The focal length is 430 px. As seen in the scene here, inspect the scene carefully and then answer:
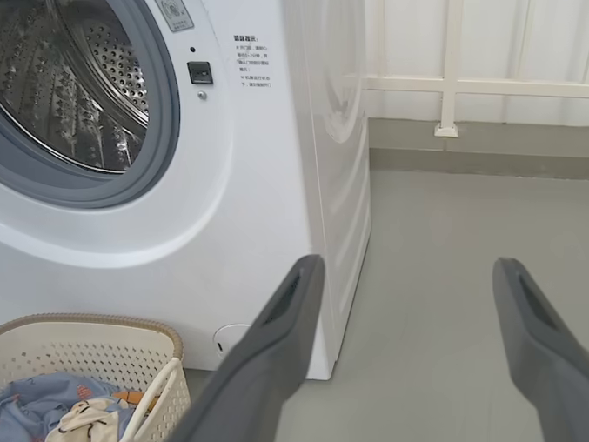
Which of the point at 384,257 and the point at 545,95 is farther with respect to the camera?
the point at 545,95

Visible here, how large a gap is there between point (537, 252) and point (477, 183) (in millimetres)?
318

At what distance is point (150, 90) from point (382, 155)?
0.804 m

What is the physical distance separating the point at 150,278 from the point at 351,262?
0.948 feet

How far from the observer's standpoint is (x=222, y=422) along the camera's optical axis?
69mm

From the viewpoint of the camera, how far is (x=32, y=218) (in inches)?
23.63

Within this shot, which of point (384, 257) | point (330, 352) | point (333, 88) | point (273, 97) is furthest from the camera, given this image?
point (384, 257)

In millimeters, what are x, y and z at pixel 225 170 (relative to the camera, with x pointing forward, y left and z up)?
(468, 69, 52)

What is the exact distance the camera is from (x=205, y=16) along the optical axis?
0.388 m

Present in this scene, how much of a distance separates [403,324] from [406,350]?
0.056 m

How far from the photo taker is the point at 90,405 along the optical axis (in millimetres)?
544

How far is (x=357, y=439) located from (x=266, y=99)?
1.399 ft

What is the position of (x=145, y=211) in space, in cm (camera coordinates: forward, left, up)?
(54.3, 16.6, 1.1)

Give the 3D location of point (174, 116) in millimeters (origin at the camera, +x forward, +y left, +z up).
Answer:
(462, 117, 105)

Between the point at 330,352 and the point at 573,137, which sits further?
the point at 573,137

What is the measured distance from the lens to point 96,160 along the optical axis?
64.5 cm

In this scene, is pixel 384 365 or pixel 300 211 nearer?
pixel 300 211

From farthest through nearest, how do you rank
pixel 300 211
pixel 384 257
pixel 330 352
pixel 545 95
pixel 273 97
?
pixel 545 95
pixel 384 257
pixel 330 352
pixel 300 211
pixel 273 97

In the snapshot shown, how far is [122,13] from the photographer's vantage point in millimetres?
411

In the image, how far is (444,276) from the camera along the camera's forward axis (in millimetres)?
781

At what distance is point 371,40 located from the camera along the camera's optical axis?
1.112m

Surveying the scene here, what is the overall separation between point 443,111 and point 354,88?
575 millimetres

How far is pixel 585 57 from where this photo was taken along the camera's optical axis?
3.156 ft
